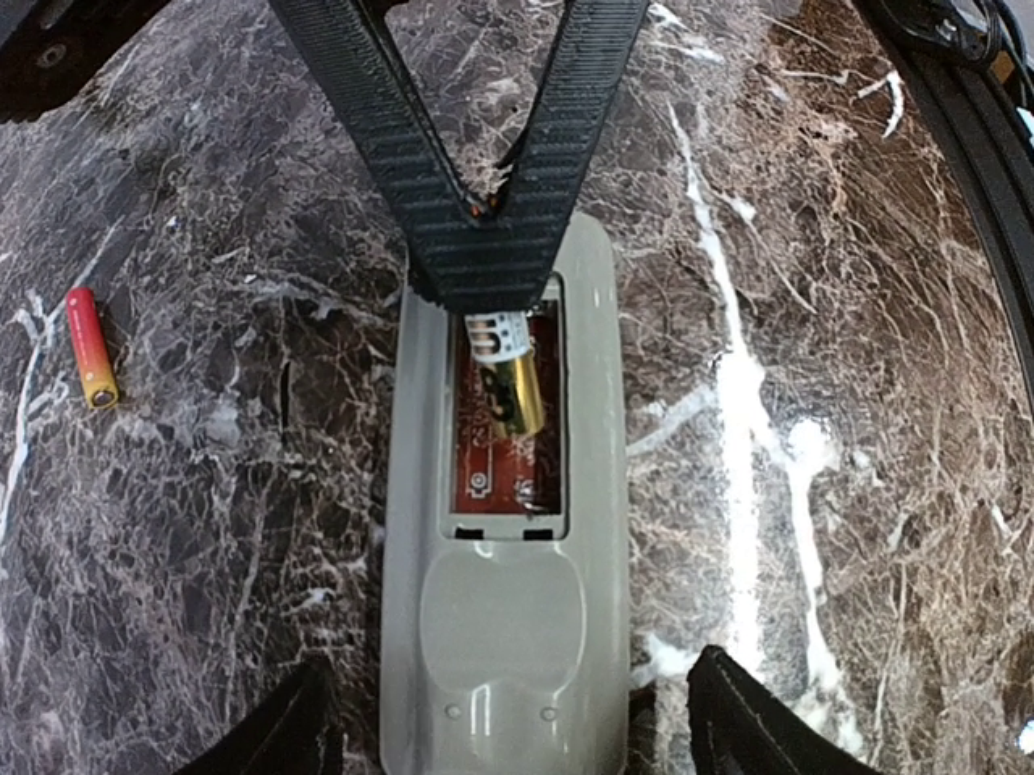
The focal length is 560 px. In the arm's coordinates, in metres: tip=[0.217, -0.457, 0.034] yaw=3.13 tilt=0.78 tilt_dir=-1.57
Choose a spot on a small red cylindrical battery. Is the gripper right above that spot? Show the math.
Small red cylindrical battery: pixel (88, 338)
Where the gripper would land: (517, 683)
Offset right in the picture ≈ -0.126 m
Offset up in the picture ≈ 0.081 m
Picture right, in the arm's axes = (cos(yaw), sin(yaw)) = (cos(3.13), sin(3.13)) = (-1.000, 0.012)
Picture up, in the arm's axes = (-sin(yaw), cos(yaw)) = (-0.012, -1.000)
Move = offset right * picture right + offset up * picture up = -0.126 * (-1.000, 0.012) + 0.081 * (-0.012, -1.000) = (0.125, -0.083) m
Goal = tip + move = (0.217, -0.457) + (0.125, -0.083) = (0.342, -0.540) m
Length of the move = sqrt(0.125^2 + (-0.083)^2) = 0.150 m
Lined up (within 0.02 m)? 0.150 >= 0.02, so no
